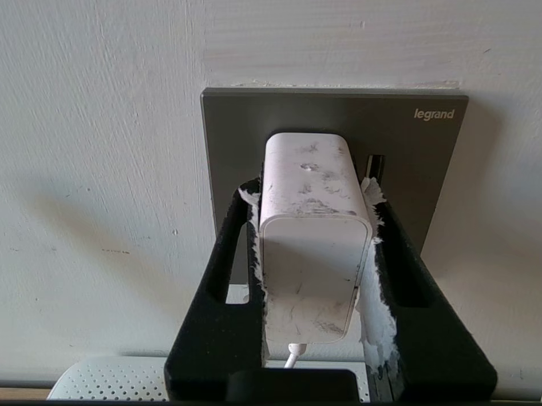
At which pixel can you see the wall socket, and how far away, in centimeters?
(422, 146), 13.9 centimeters

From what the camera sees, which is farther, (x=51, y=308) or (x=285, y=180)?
(x=51, y=308)

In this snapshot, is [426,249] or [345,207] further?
[426,249]

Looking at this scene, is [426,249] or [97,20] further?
[426,249]

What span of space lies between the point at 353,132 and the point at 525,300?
0.143 metres

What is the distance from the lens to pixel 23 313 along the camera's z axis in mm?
211

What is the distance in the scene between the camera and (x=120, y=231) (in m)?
0.176

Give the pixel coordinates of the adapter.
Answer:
(315,250)

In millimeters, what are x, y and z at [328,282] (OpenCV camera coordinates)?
(17, 23, 107)

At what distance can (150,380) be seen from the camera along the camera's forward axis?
210 millimetres

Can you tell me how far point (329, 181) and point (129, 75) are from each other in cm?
8.3

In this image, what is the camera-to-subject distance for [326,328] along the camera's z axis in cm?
11.8

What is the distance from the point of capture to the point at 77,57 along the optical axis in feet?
0.435

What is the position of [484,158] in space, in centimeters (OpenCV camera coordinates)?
(8.7, -1.8, 15.0)

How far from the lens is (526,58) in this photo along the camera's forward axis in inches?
5.07

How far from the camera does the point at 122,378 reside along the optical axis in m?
0.211

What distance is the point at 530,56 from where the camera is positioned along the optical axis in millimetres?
128

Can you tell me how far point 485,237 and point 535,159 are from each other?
4.1cm
